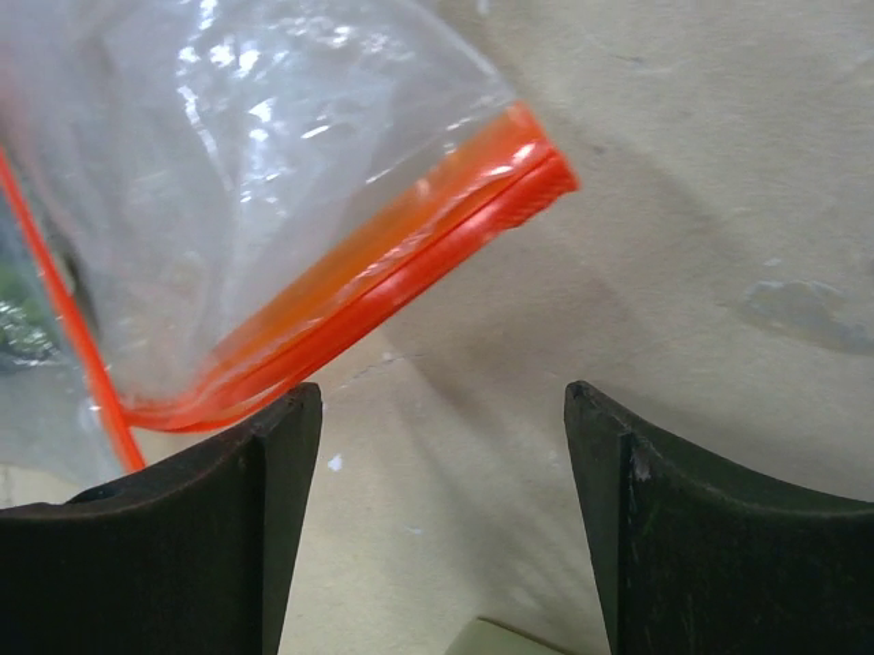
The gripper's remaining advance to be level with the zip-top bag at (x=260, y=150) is seventy-eight millimetres.
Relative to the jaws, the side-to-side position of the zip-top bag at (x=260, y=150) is sixty-one millimetres left.
